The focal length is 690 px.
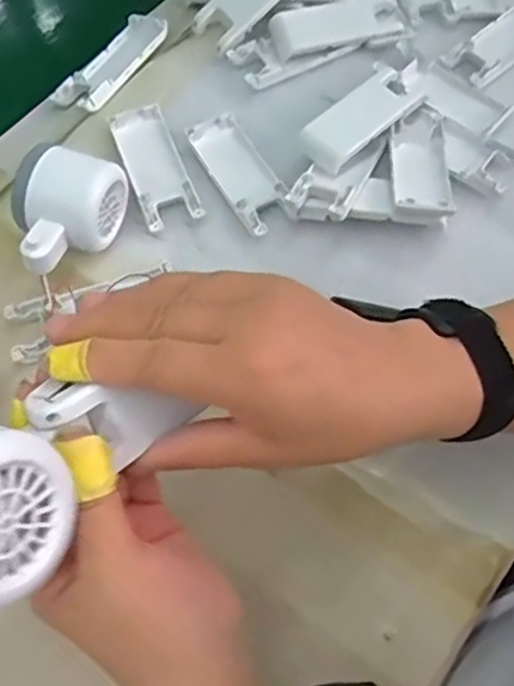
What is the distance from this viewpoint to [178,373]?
0.256 meters

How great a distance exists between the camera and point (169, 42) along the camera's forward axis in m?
0.543

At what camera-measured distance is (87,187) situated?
426 millimetres

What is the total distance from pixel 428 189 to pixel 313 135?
0.284 feet

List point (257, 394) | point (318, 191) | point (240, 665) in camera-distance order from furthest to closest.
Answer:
1. point (318, 191)
2. point (240, 665)
3. point (257, 394)

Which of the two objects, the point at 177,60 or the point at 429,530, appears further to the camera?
the point at 177,60

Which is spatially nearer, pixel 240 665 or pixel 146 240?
pixel 240 665

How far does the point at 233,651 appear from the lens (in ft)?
0.949

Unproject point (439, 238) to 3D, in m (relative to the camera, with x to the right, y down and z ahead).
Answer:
(0.121, -0.070, 0.452)

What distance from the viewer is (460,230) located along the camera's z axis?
1.491 ft

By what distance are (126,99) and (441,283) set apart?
10.74 inches

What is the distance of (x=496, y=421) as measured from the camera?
30.1 centimetres

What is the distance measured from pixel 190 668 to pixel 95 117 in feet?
1.266

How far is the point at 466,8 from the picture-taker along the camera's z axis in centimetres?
52.5

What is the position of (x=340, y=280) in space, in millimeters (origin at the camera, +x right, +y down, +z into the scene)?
(55, -42, 454)

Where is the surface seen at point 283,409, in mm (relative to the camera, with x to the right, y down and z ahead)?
(10, 24, 257)

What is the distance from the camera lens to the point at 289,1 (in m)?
0.527

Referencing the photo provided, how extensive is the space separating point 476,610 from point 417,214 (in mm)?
235

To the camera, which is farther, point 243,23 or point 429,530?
point 243,23

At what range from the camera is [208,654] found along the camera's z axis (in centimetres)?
27.5

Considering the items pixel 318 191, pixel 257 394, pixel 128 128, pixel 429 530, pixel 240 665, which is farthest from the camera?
pixel 128 128

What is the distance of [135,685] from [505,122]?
42.0 cm

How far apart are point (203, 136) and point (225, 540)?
275 millimetres
